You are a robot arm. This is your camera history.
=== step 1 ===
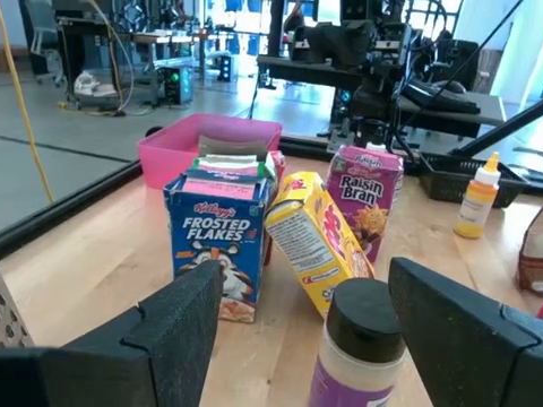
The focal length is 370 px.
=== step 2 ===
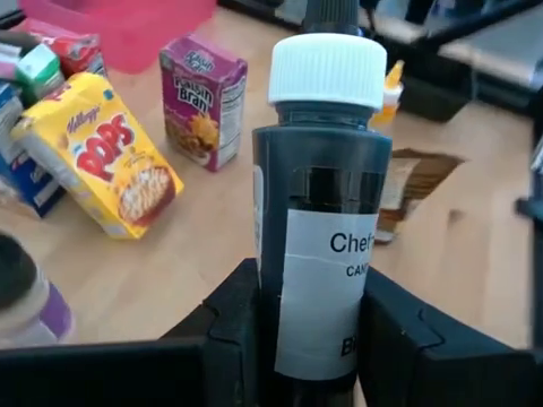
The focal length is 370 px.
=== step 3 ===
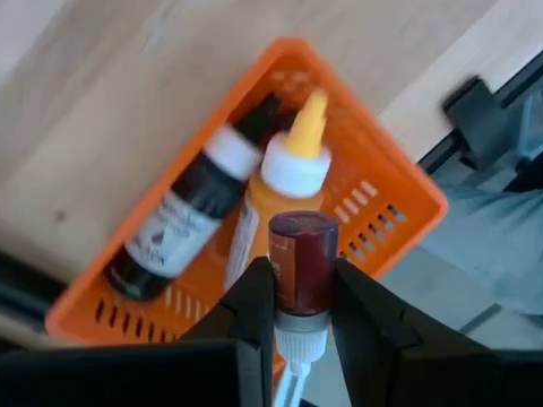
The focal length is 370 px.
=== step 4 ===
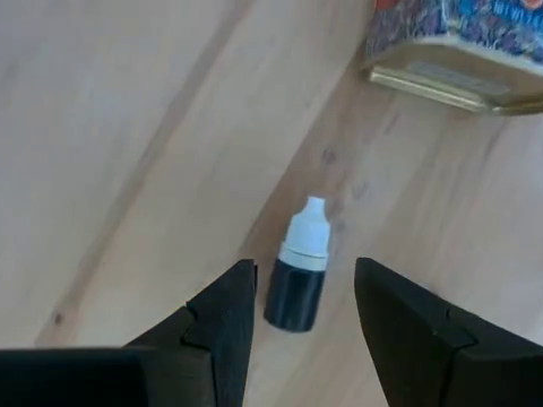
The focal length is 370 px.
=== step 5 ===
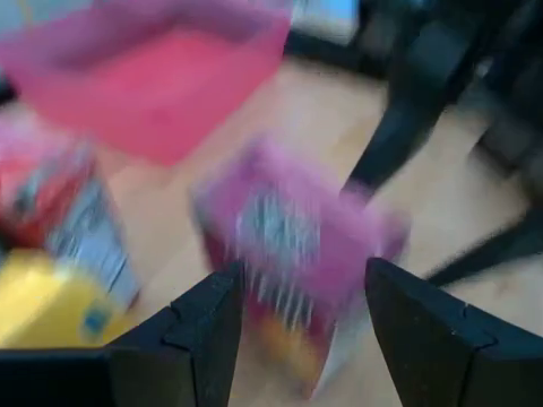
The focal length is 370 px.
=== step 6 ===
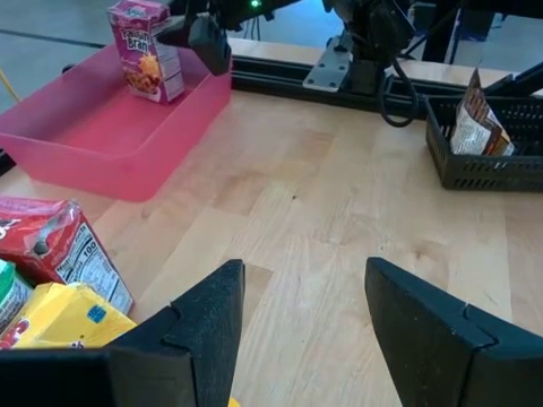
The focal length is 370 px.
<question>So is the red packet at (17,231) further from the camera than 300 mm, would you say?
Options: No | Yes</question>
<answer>No</answer>
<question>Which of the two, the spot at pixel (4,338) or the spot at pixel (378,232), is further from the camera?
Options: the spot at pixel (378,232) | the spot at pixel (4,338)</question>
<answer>the spot at pixel (378,232)</answer>
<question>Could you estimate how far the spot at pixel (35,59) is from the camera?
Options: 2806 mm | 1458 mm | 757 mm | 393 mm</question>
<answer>2806 mm</answer>
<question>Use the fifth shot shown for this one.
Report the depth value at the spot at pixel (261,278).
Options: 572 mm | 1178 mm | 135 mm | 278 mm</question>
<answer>135 mm</answer>
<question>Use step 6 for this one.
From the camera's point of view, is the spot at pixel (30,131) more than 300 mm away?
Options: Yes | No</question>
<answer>Yes</answer>
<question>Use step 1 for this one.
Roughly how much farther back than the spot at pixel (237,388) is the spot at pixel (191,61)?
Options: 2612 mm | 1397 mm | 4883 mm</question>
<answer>4883 mm</answer>
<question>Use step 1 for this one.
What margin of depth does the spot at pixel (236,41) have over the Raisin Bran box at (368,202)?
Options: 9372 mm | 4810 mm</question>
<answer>4810 mm</answer>
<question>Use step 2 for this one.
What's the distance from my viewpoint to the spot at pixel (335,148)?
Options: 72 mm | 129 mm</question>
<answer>72 mm</answer>
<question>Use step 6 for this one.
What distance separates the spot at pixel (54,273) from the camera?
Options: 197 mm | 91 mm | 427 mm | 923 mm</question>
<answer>197 mm</answer>
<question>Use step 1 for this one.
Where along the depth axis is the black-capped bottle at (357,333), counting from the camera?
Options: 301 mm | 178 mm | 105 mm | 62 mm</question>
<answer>178 mm</answer>
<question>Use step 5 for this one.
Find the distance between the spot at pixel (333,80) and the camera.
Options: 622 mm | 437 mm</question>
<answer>437 mm</answer>
